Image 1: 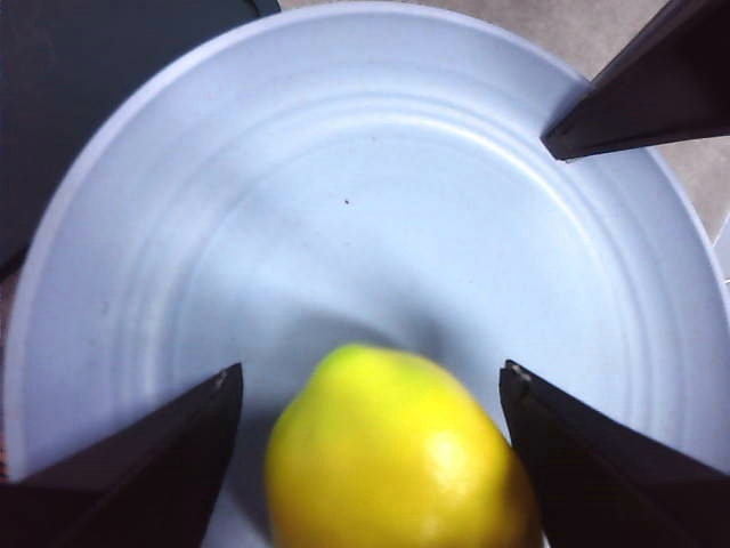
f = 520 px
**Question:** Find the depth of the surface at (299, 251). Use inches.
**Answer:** 6.2 inches

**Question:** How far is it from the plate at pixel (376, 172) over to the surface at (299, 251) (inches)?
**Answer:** 1.5 inches

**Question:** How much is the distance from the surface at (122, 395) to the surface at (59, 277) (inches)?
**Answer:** 1.2 inches

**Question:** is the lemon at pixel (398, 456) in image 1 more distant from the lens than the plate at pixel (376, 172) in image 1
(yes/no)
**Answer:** no

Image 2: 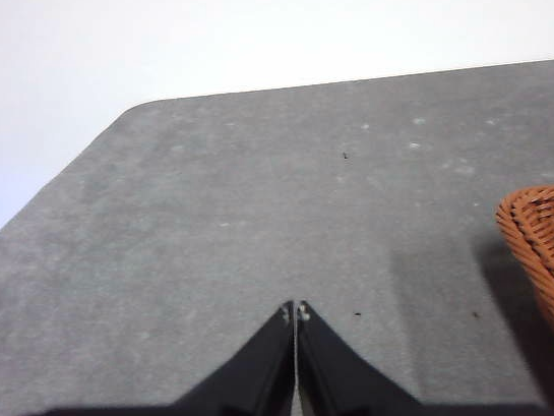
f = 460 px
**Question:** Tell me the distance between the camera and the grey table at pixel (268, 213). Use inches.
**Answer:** 16.9 inches

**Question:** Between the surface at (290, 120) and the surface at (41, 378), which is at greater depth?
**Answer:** the surface at (290, 120)

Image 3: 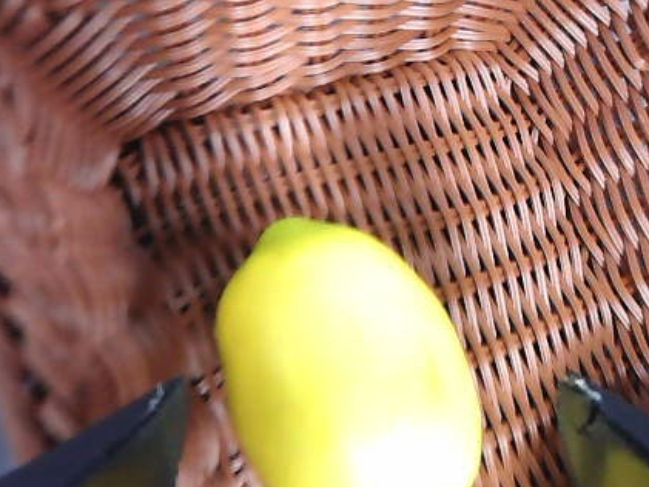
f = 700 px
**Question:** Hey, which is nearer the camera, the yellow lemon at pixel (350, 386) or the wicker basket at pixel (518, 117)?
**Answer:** the yellow lemon

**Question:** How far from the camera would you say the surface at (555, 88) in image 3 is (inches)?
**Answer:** 8.9 inches

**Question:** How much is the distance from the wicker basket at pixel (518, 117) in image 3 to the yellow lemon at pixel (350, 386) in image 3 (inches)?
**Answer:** 4.9 inches

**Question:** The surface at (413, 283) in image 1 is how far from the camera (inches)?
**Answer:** 6.6 inches

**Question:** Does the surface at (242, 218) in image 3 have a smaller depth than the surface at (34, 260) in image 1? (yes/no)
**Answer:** no

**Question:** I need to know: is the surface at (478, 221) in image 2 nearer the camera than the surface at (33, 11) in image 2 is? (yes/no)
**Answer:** yes

